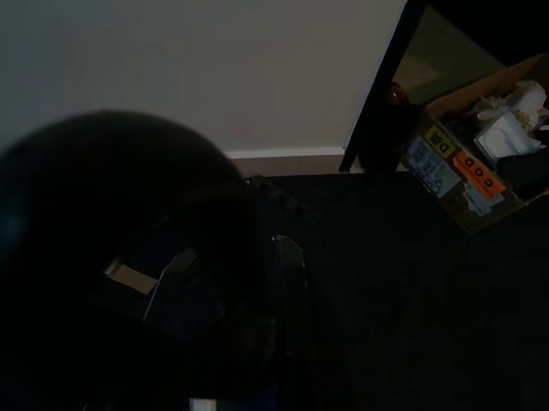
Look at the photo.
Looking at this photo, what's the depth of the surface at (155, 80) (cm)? Approximately 56.8 cm.
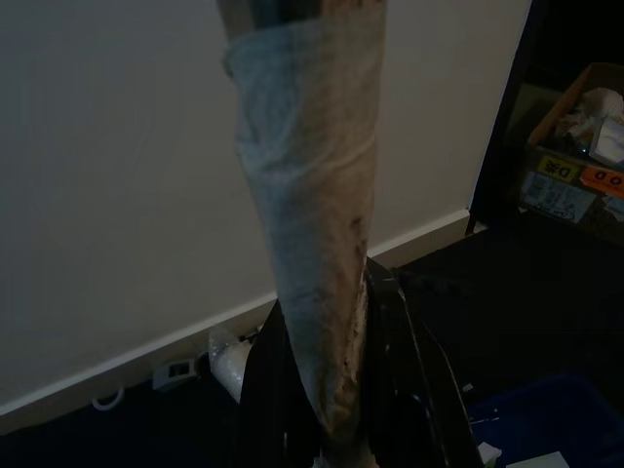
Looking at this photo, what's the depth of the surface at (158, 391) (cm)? Approximately 73.1 cm.
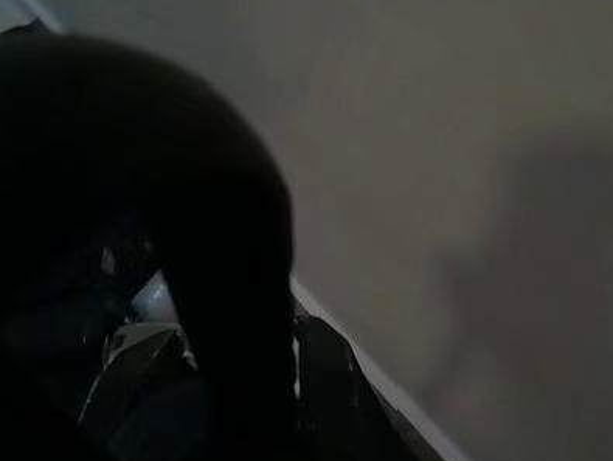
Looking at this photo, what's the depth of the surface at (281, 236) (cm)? Approximately 5.9 cm.
